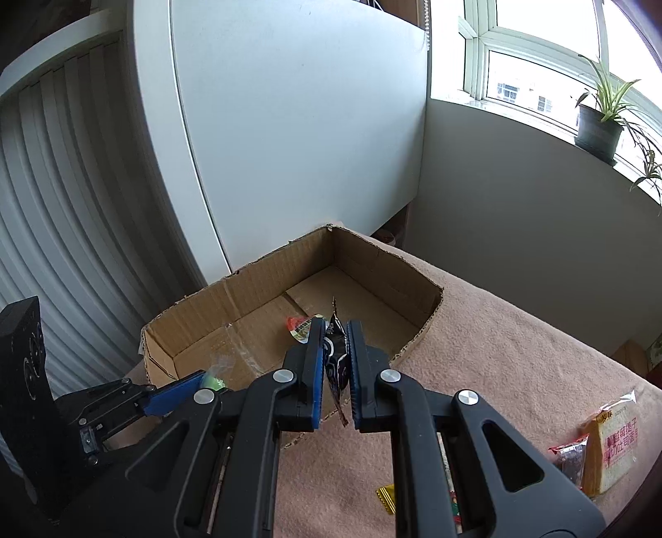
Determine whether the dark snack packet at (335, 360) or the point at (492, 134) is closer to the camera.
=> the dark snack packet at (335, 360)
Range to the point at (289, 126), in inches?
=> 11.9 inches
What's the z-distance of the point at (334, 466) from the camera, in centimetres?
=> 16.0 centimetres
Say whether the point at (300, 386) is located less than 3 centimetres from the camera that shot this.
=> nope
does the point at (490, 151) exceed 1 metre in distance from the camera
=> nope
